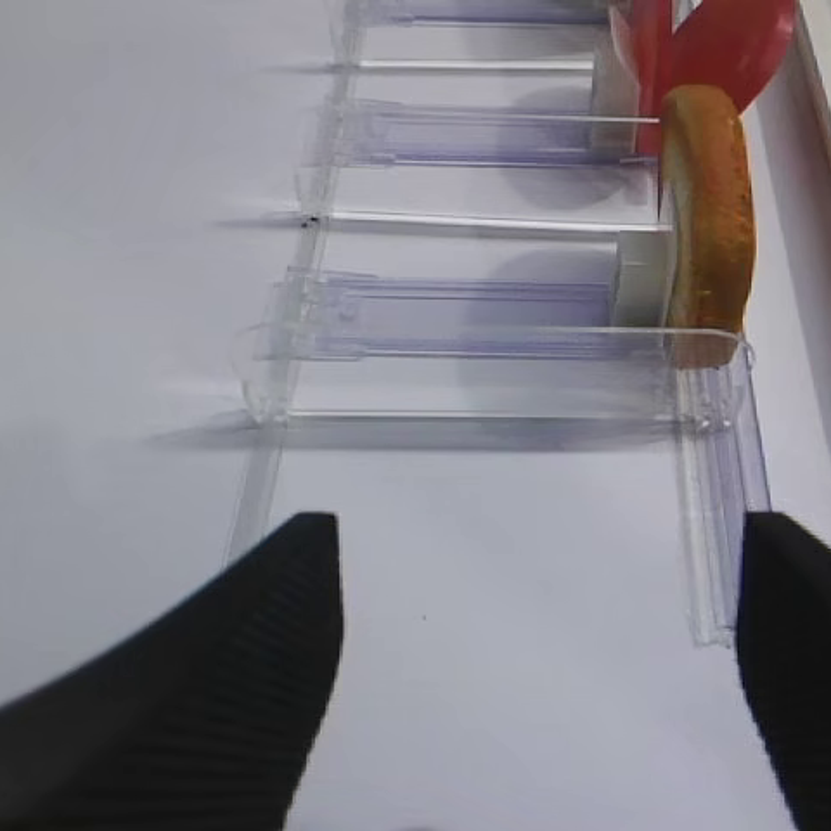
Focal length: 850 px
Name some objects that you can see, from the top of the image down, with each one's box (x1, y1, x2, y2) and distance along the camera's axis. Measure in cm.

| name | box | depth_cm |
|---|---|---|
| red object | [630, 0, 796, 152] | 35.7 |
| brown bun | [661, 85, 757, 334] | 26.5 |

